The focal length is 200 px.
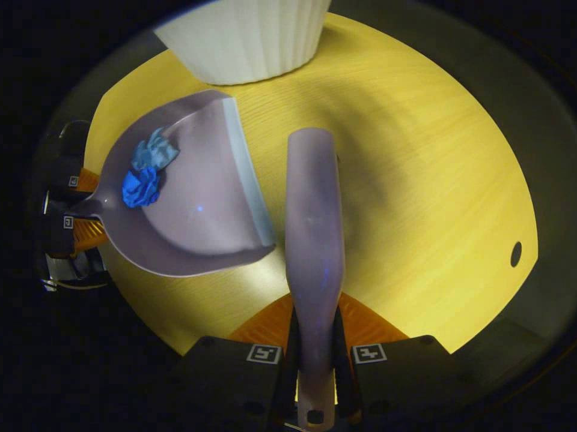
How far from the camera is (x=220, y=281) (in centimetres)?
22.2

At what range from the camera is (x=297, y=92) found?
19.2 centimetres

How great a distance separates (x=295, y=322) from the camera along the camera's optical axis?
3.91 inches

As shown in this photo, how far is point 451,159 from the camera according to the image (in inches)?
7.92

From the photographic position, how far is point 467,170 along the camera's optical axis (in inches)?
7.94

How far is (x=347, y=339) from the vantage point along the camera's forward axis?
0.251 ft

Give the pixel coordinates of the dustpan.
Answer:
[196, 198]

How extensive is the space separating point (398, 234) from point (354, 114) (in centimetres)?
18.4

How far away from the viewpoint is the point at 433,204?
21.2 cm

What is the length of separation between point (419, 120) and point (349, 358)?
12.15 inches

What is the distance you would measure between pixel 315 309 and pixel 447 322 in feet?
1.351

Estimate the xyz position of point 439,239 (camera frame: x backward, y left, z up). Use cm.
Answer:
(-21.8, -22.2, -3.9)

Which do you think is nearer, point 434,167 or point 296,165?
point 296,165

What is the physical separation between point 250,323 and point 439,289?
0.321 meters

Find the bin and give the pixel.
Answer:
[244,36]

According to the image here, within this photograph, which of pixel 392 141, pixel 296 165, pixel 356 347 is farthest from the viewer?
pixel 392 141

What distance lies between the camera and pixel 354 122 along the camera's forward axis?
7.75 inches

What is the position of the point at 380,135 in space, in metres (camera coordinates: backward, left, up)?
(-0.199, -0.110, 0.115)

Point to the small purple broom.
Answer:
(314, 228)
